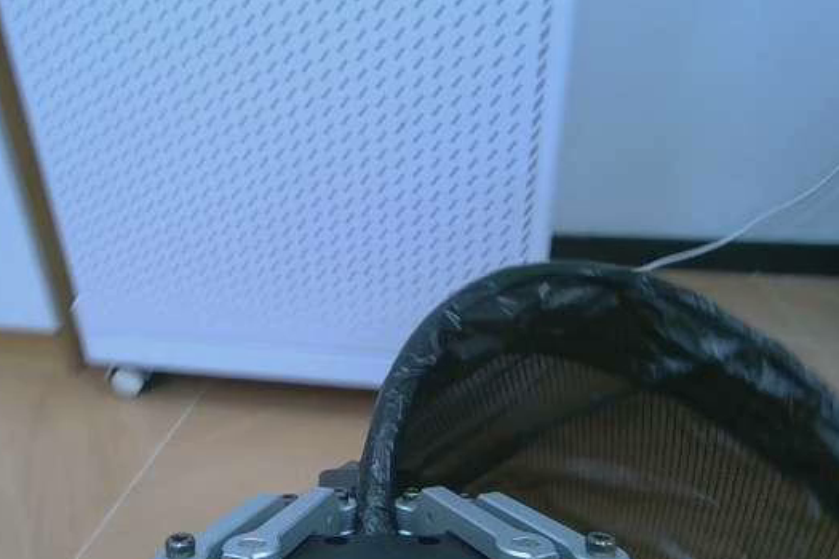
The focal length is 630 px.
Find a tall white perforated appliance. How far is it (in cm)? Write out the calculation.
Position in the image: (302, 136)
Edges: (45, 165), (537, 165)
Size in the image = 537 − 45 = 492 px
Physical size ≈ 51.9 cm
Distance = focal length × physical size ÷ size in the image = 630 × 51.9 ÷ 492 = 66.5 cm
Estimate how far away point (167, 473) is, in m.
0.698
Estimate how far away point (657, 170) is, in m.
1.033
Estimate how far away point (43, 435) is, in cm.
76.9
